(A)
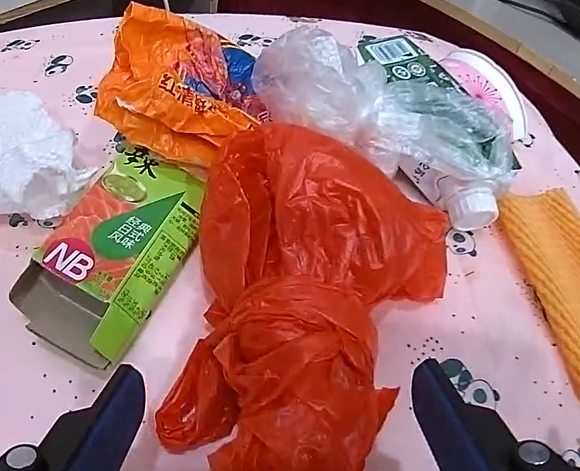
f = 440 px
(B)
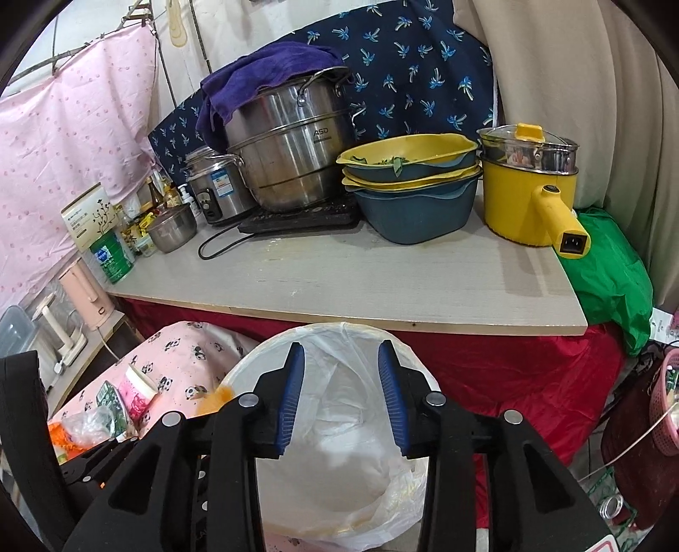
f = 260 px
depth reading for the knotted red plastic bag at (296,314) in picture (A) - 13.3 cm
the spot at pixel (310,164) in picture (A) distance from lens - 15.4 cm
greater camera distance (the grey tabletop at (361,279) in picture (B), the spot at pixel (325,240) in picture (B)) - the spot at pixel (325,240) in picture (B)
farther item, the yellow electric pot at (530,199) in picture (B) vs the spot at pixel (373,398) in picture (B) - the spot at pixel (373,398) in picture (B)
